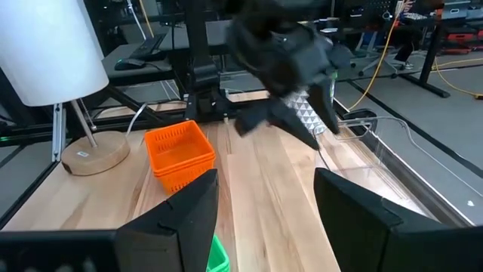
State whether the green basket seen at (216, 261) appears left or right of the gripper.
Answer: left
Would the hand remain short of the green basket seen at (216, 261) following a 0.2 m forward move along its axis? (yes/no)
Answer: no
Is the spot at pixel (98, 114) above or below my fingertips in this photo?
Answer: above
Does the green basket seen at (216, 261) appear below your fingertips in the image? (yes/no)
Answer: yes
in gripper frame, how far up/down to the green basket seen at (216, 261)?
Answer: 0.190 m down
